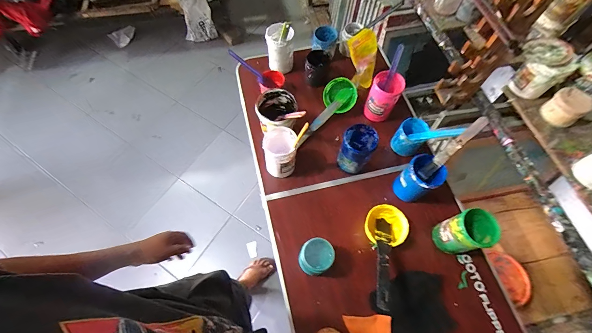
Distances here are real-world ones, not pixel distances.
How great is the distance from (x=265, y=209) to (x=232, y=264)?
0.692 m

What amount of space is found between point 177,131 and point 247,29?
0.970m

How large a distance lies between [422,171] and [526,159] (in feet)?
1.092

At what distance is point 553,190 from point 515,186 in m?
0.170

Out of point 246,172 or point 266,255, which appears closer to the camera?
point 266,255

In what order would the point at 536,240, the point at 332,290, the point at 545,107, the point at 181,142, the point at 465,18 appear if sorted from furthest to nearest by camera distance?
the point at 181,142, the point at 536,240, the point at 465,18, the point at 545,107, the point at 332,290

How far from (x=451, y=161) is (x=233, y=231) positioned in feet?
3.533

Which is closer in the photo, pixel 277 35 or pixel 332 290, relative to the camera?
pixel 332 290

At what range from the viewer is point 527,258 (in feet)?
4.248

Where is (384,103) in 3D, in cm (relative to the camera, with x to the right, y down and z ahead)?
(28.4, -20.1, 88.9)

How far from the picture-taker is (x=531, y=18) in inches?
27.44

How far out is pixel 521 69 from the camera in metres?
0.882

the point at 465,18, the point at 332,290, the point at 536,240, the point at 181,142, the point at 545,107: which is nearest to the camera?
the point at 332,290

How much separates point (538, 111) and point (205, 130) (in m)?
1.613

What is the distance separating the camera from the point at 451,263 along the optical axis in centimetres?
79.1

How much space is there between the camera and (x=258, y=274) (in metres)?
1.344

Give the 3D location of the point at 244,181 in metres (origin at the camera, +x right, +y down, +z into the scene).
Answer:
(-0.314, 0.093, 1.698)

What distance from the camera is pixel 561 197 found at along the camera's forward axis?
4.306 feet

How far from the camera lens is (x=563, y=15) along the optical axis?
865mm

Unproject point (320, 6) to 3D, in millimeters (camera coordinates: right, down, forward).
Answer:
(180, -1192, 2067)

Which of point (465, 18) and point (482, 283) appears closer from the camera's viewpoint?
point (482, 283)

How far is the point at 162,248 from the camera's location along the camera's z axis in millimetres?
596

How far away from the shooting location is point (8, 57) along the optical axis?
1.809 meters
